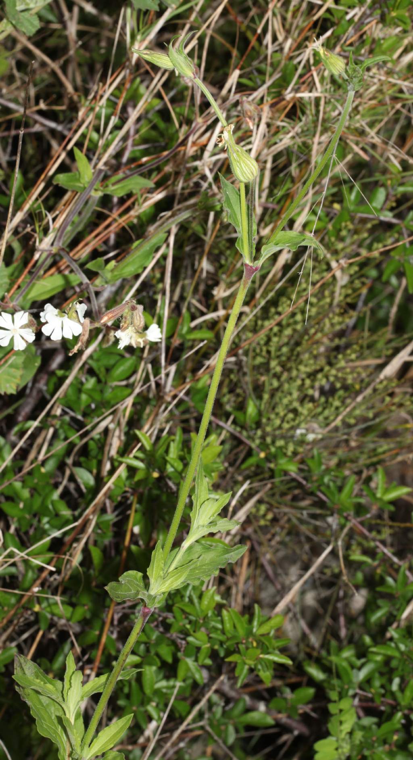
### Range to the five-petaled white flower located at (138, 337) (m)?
0.526 m

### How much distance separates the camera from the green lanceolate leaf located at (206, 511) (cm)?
48.1 cm

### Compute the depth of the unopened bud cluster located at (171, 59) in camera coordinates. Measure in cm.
44.9 cm

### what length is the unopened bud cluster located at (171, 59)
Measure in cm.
2.9 cm

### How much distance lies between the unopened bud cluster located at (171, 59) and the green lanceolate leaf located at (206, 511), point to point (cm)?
21.7 cm

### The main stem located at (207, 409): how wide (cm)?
0.3 cm

